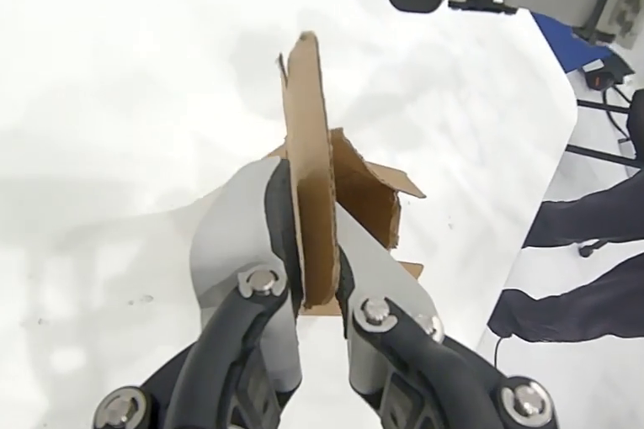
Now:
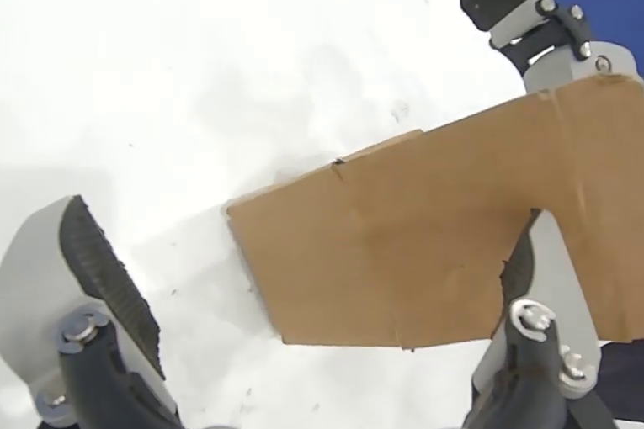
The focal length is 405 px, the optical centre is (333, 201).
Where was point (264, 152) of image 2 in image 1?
[123, 165]
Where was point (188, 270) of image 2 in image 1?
[51, 302]
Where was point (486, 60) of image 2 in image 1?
hidden
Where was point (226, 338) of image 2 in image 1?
[108, 358]
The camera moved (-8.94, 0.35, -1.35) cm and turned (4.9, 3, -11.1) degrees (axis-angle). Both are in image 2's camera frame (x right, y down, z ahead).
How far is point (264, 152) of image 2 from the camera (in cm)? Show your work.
In image 1: (123, 165)
Lens distortion: small
With the camera's turn undone = (123, 165) rotated by (-4.9, -3, 11.1) degrees = (105, 156)
Disparity in x = 105 - 264 = -159 px
Pixels from centre = 105 - 333 = -228 px
Depth = (focal length × move right - pixels from centre × move ahead) / disparity = (405 × (-8.94) - (-228) × (-1.35)) / (-159) = (-3620.7 - 307.8) / (-159) = -3928.5 / (-159) = 24.7 cm
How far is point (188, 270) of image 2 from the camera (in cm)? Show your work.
In image 1: (51, 302)
Lens distortion: too large to triangulate
Depth by eye ≈ 20.2 cm
